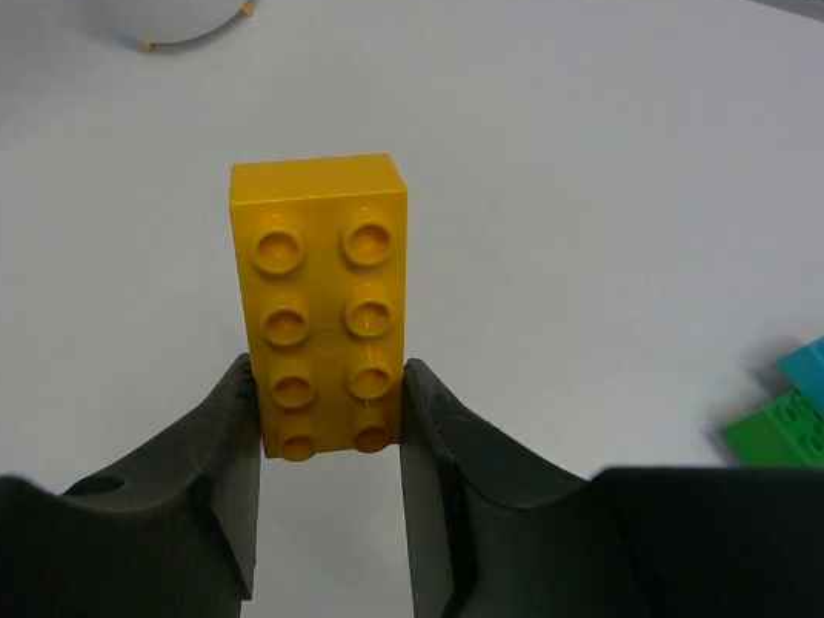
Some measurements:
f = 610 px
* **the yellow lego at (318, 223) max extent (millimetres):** 62
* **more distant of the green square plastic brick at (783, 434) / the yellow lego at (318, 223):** green square plastic brick
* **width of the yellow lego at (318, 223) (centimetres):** 3.0
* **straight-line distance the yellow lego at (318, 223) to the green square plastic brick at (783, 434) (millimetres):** 290
